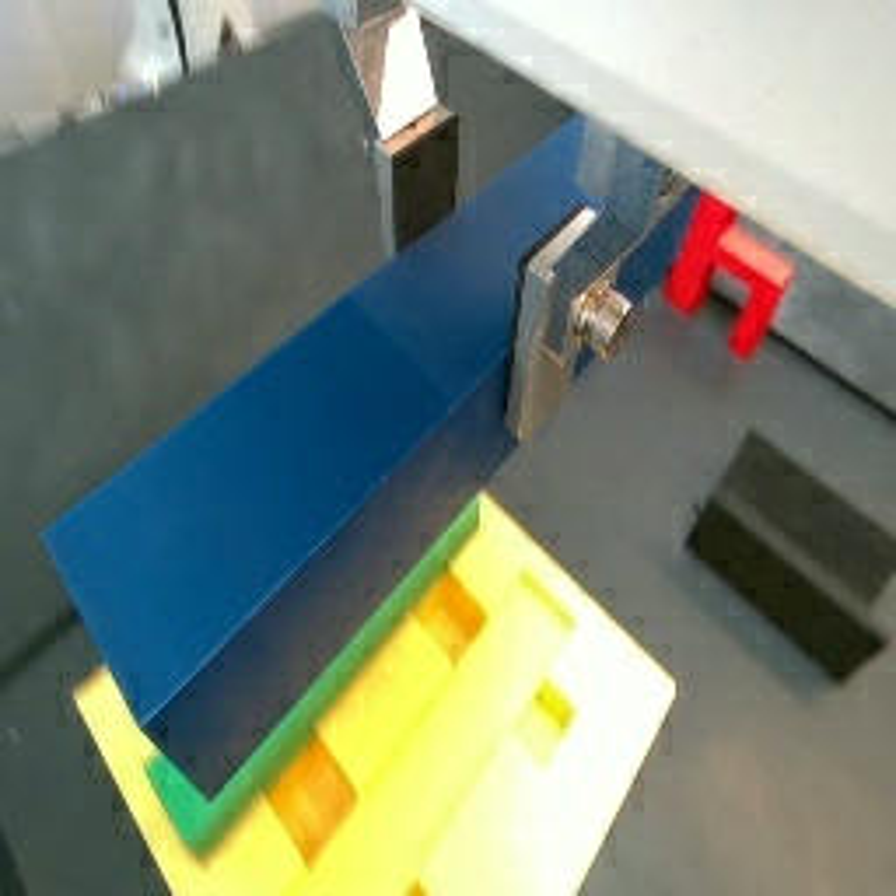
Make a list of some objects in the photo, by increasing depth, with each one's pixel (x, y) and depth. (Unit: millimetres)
green plastic block: [194, 817]; 236 mm
yellow plastic board: [495, 740]; 293 mm
black block: [813, 565]; 407 mm
red plastic block: [715, 239]; 498 mm

